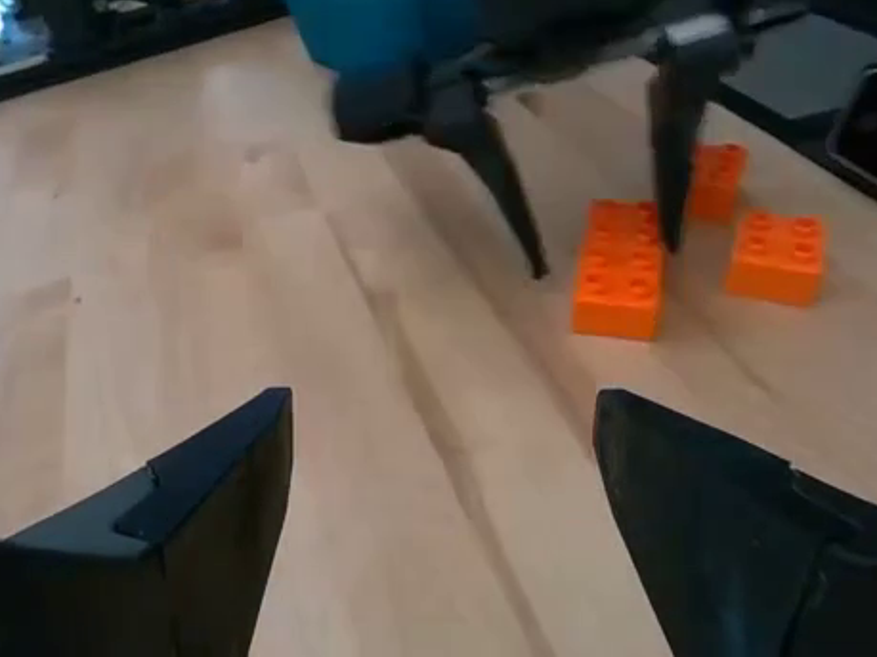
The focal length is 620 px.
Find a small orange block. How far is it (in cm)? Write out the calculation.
Position in the image: (778, 239)
Edge pixels: (770, 301), (786, 216)
Size in the image = √((786 - 770)² + (301 - 216)²) = 86 px
Actual size ≈ 3.7 cm
Depth = focal length × actual size / size in the image = 620 × 3.7 / 86 = 26.7 cm
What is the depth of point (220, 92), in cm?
46.1
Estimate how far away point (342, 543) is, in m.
0.21
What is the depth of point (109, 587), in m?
0.05
